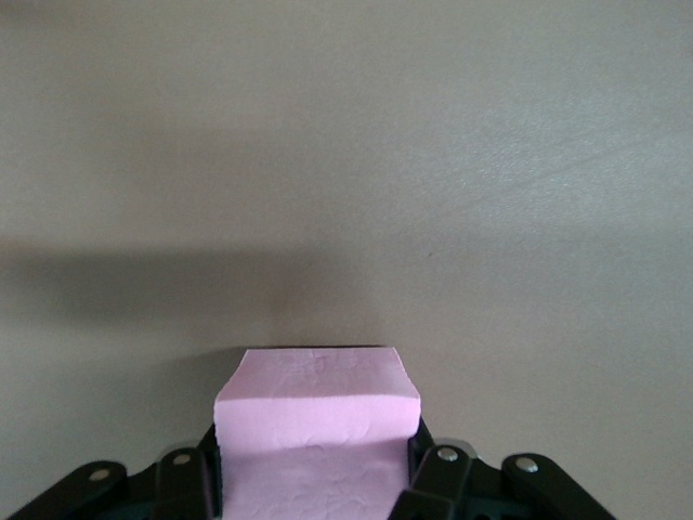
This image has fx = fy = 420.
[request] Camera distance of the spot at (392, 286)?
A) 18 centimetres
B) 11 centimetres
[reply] A) 18 centimetres
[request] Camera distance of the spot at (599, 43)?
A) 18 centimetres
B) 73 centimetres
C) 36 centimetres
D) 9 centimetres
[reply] A) 18 centimetres
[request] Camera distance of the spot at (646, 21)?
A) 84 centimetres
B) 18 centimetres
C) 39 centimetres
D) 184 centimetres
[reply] B) 18 centimetres
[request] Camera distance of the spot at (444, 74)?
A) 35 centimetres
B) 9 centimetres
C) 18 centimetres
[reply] C) 18 centimetres
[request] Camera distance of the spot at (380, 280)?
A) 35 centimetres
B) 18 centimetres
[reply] B) 18 centimetres
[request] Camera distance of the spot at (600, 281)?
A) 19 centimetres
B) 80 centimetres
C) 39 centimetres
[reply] A) 19 centimetres
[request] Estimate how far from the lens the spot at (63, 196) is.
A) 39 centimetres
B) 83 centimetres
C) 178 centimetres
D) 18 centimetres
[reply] D) 18 centimetres
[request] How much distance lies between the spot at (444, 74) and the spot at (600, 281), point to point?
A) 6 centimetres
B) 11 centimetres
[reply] B) 11 centimetres
